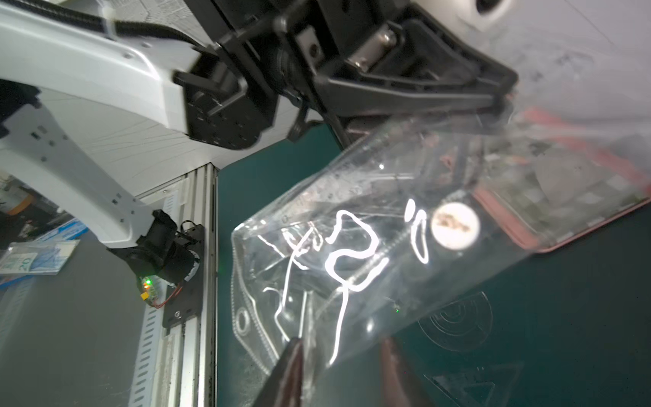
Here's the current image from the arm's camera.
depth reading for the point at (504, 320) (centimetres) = 33
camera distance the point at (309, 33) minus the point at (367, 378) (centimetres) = -19
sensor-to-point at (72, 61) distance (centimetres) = 20
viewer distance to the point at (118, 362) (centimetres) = 46
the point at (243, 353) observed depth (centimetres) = 41
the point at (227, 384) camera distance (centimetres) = 39
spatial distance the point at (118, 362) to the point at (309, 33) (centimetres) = 58
